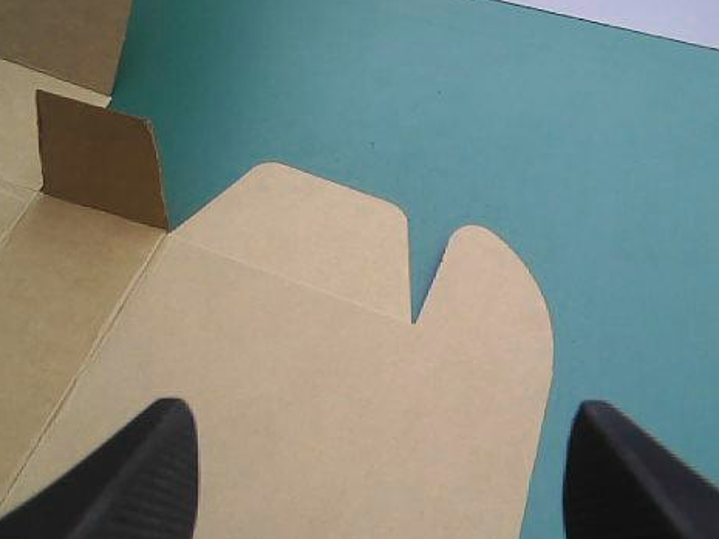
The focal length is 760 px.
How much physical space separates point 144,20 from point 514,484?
48.0cm

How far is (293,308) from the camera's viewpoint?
525 mm

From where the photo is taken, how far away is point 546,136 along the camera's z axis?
0.646m

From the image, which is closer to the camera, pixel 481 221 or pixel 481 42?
pixel 481 221

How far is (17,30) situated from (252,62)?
0.182m

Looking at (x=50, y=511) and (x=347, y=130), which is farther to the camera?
(x=347, y=130)

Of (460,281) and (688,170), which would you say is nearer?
(460,281)

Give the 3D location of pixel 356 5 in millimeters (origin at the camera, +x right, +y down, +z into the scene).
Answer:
(-3, -245, 705)

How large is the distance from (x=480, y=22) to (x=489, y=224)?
236mm

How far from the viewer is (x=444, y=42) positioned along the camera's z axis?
693 mm

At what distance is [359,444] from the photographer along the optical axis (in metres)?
0.479

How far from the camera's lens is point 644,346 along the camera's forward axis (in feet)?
1.794

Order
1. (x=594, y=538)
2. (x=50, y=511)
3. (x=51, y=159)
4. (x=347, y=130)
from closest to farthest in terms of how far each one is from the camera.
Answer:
(x=50, y=511), (x=594, y=538), (x=51, y=159), (x=347, y=130)

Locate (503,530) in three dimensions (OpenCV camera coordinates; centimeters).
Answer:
(8.6, 15.7, 46.4)

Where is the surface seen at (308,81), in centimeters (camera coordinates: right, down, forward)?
(-4.3, -16.0, 64.4)

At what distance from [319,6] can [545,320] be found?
358 millimetres

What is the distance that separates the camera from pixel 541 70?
691 millimetres

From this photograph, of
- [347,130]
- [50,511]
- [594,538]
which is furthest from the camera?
[347,130]

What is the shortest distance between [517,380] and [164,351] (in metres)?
0.234

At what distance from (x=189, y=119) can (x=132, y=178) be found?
11.0 cm

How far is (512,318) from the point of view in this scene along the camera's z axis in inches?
21.42

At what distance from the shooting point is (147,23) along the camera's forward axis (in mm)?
655

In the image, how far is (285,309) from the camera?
52.3 centimetres
